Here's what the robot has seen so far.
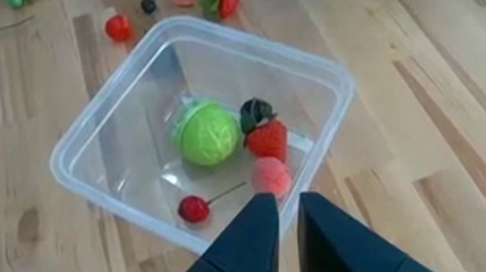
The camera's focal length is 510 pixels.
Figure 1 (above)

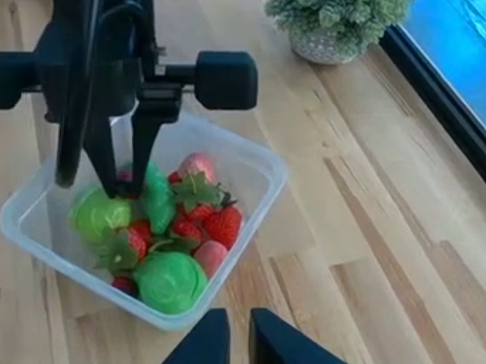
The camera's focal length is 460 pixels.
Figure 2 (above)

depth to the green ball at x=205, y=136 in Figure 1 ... 15.3 inches
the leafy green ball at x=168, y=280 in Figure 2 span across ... 2.0 inches
